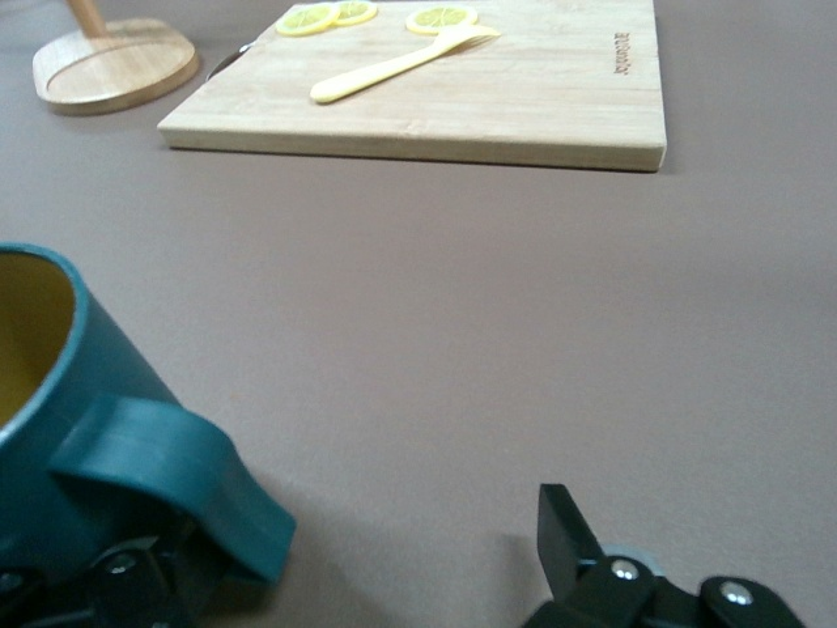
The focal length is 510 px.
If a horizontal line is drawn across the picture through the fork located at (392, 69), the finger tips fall below it.
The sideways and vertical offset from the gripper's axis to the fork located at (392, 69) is 1.1cm left and 22.1cm up.
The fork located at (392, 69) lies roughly 30.7cm from the fingertips.
